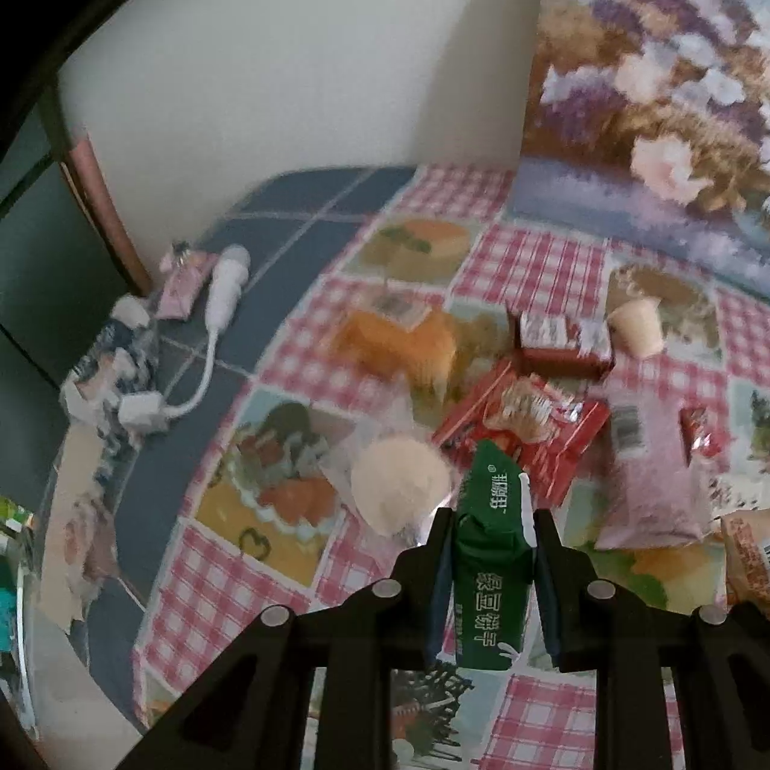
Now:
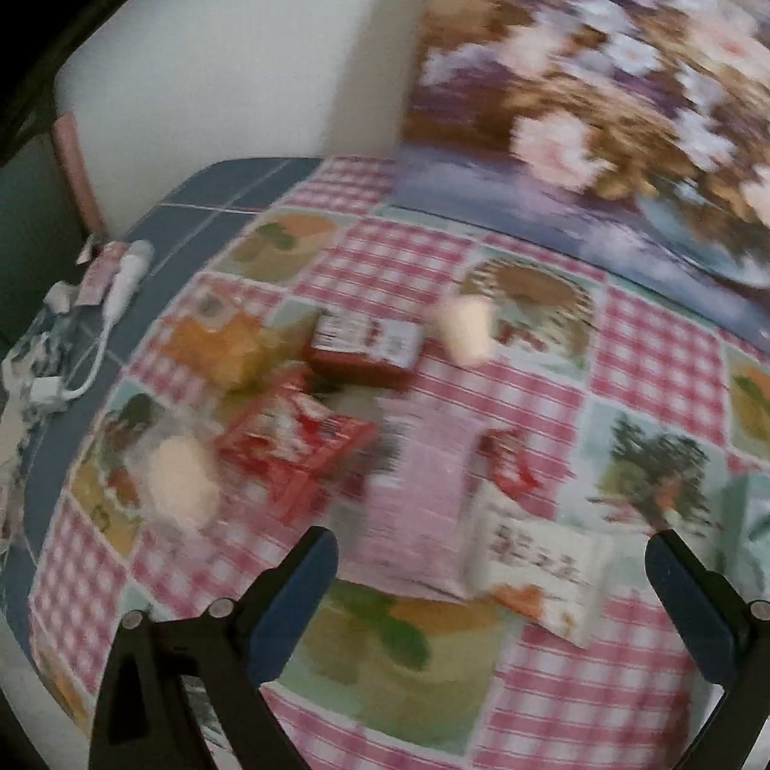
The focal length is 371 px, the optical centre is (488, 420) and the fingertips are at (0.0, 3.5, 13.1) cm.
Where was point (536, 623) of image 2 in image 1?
[742, 552]
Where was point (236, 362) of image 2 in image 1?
[444, 358]
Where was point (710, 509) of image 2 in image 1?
out of view
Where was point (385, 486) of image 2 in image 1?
[640, 457]
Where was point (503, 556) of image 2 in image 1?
[718, 503]
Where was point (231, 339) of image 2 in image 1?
[432, 335]
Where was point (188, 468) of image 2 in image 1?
[429, 468]
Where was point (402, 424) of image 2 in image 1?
[628, 407]
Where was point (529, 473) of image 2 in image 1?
[713, 439]
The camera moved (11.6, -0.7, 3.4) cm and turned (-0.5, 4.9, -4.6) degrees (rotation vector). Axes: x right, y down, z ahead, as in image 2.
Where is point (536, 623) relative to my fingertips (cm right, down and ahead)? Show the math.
Same point in image 1: (742, 552)
Lens distortion: too large to triangulate
Estimated depth: about 16.9 cm
Right of the camera: about 2.5 cm
Down from the camera: about 10.4 cm
From the fingertips = (right, down, depth) - fingertips = (2.5, 10.4, 16.9) - (0.0, 3.5, 13.1) = (2.5, 6.9, 3.8) cm
Would closing now pinch that exact spot? no
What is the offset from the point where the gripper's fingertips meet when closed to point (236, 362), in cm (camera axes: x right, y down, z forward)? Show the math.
Same point in image 1: (444, 358)
Lens distortion: too large to triangulate
Estimated depth: about 19.2 cm
Right of the camera: about -15.8 cm
Down from the camera: about -3.6 cm
From the fingertips = (right, down, depth) - fingertips = (-15.8, -3.6, 19.2) - (0.0, 3.5, 13.1) = (-15.8, -7.1, 6.1) cm
Would closing now pinch that exact spot? no
